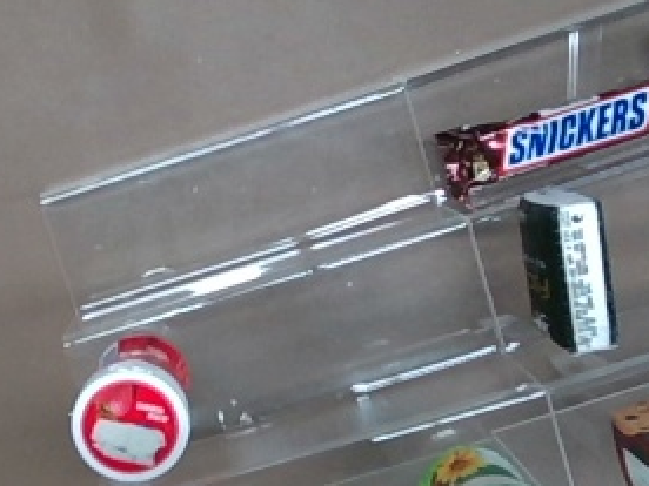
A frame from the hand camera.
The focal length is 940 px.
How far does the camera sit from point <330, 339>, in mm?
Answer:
598 millimeters
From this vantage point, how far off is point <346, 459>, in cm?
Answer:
57.7 centimeters
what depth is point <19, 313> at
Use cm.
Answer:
57.3 centimeters
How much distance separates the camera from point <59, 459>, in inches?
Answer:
23.1 inches
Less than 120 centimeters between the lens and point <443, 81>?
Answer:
yes
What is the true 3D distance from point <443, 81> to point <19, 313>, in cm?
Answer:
29.9 centimeters
